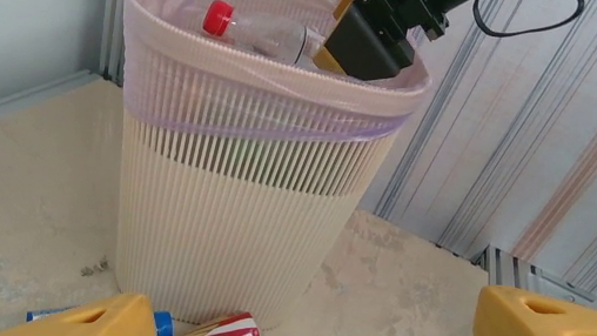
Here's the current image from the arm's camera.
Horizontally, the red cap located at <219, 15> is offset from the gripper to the left.
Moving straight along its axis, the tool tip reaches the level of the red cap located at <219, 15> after 359mm.
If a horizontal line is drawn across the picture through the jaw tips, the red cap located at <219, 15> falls above it.
